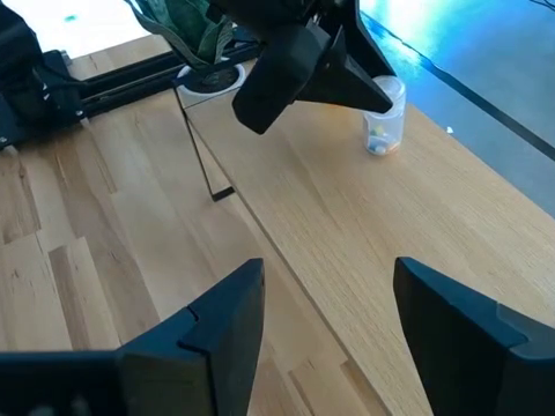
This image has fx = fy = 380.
Say whether the spot at pixel 176,158 is located less than 1000 mm from the camera that shot this. (yes/no) -> yes
How far does the spot at pixel 458,30 sit from the spot at pixel 46,47 (mm)? Reply in plain English. -> The spot at pixel 46,47 and the spot at pixel 458,30 sit about 2340 mm from each other.
how far apart the spot at pixel 176,158 and the spot at pixel 448,52
[mm] Reply in plain English. -> A string stretched from the spot at pixel 176,158 to the spot at pixel 448,52 would measure 2132 mm.
